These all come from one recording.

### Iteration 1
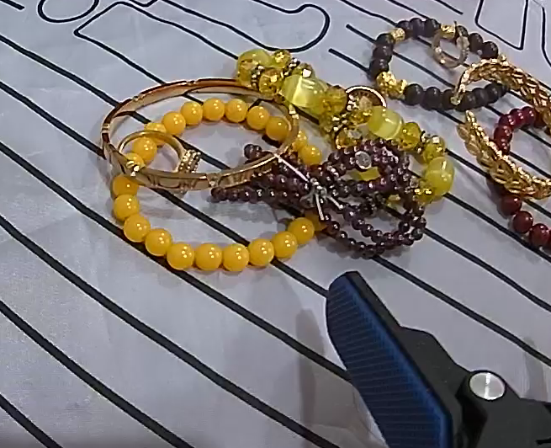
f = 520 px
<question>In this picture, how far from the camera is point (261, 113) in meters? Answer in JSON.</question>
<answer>{"estimate_m": 0.165}</answer>
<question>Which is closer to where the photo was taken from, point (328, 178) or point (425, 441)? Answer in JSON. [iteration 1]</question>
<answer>{"estimate": "point (425, 441)"}</answer>
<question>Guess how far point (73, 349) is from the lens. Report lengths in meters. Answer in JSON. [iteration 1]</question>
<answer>{"estimate_m": 0.120}</answer>

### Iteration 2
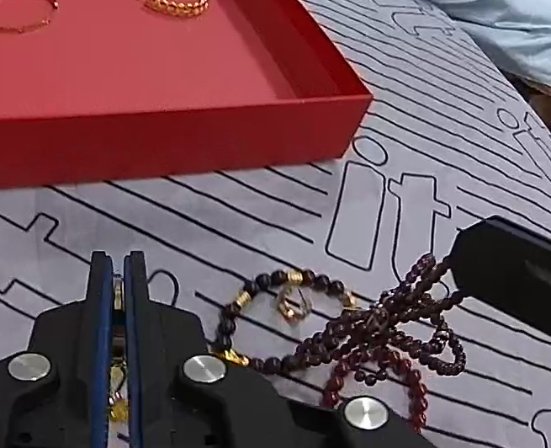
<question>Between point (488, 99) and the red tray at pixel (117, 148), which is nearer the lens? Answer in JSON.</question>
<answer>{"estimate": "red tray at pixel (117, 148)"}</answer>

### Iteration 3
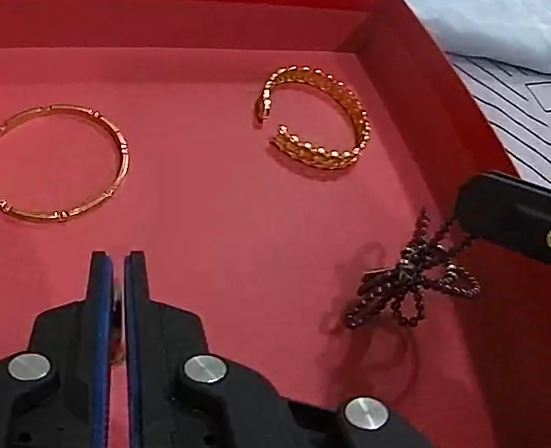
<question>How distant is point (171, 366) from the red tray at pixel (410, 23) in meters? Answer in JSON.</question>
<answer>{"estimate_m": 0.230}</answer>
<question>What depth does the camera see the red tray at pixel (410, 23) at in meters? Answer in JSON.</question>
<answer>{"estimate_m": 0.255}</answer>
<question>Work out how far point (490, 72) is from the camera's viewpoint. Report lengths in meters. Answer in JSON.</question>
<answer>{"estimate_m": 0.345}</answer>

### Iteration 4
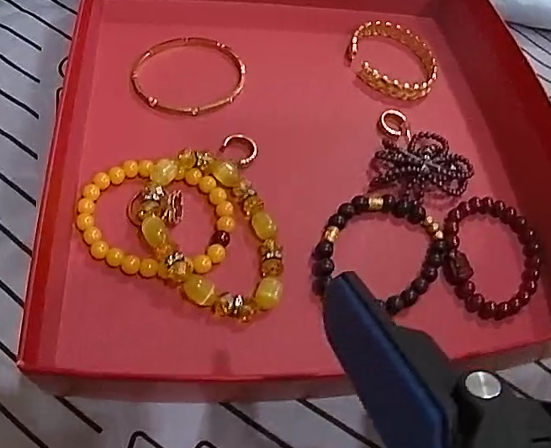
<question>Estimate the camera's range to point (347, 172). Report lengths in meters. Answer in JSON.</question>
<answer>{"estimate_m": 0.254}</answer>
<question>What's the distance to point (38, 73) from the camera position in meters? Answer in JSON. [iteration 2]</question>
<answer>{"estimate_m": 0.280}</answer>
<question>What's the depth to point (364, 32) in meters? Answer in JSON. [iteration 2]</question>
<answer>{"estimate_m": 0.433}</answer>
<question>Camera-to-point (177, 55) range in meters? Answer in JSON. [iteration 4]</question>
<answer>{"estimate_m": 0.270}</answer>
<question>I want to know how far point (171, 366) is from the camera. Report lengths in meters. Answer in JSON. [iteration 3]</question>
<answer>{"estimate_m": 0.087}</answer>
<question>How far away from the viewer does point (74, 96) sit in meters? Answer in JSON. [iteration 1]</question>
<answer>{"estimate_m": 0.160}</answer>
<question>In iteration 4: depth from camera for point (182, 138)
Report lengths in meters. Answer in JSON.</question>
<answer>{"estimate_m": 0.243}</answer>
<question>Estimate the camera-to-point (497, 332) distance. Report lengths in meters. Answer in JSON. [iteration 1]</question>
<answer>{"estimate_m": 0.147}</answer>
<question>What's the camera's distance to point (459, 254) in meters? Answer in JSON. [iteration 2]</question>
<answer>{"estimate_m": 0.131}</answer>
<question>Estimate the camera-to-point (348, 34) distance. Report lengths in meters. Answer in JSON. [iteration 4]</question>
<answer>{"estimate_m": 0.308}</answer>
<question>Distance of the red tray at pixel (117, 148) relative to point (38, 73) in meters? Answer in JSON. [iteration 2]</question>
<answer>{"estimate_m": 0.100}</answer>
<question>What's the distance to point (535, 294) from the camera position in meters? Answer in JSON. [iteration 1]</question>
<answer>{"estimate_m": 0.157}</answer>
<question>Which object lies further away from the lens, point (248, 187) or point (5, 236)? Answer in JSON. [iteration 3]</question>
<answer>{"estimate": "point (248, 187)"}</answer>
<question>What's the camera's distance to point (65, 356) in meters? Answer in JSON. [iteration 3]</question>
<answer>{"estimate_m": 0.084}</answer>
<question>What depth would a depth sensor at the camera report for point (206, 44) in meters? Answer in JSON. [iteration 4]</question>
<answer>{"estimate_m": 0.277}</answer>
